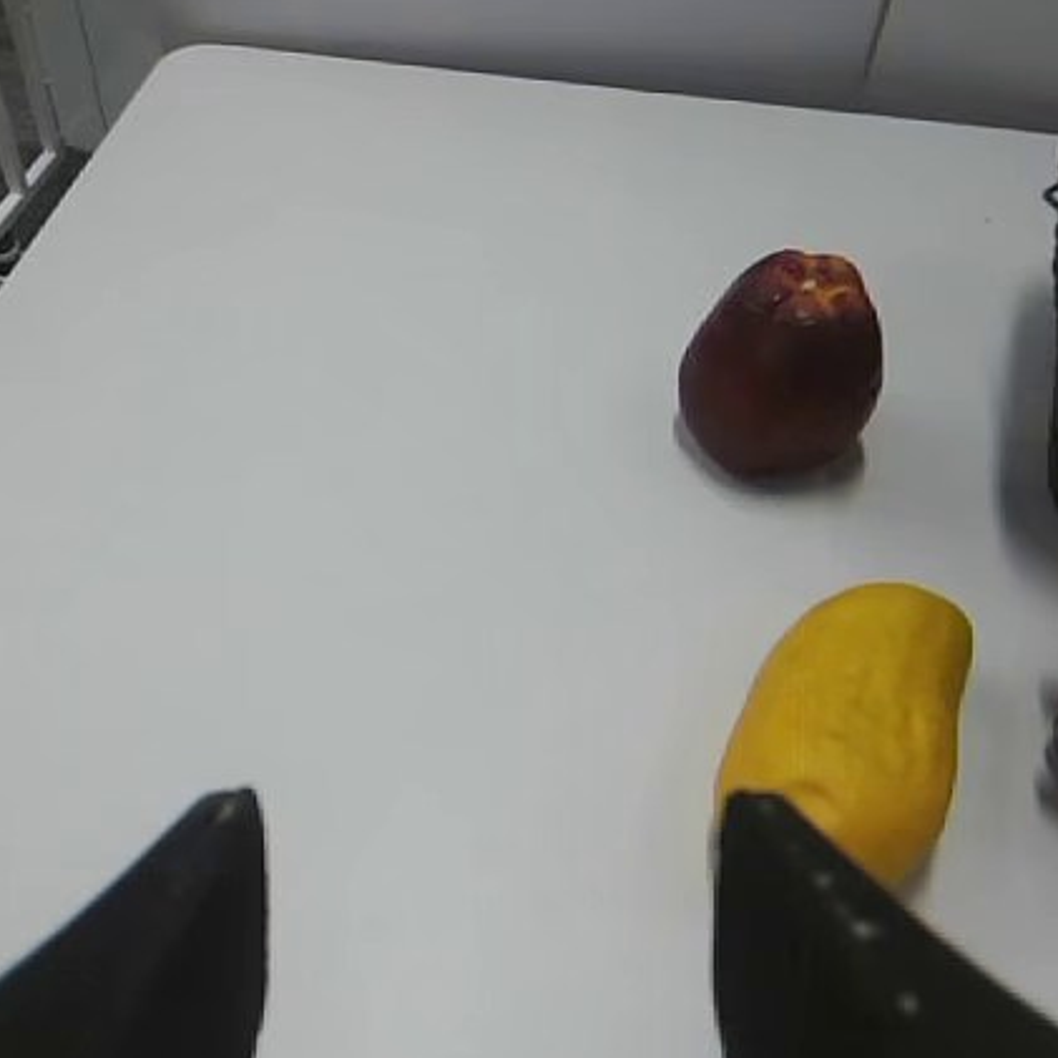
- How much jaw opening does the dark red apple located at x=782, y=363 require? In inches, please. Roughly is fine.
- ~3in
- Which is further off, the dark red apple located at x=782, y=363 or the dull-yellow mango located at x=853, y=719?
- The dark red apple
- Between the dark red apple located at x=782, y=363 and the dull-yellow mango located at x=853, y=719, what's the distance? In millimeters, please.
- ~135mm
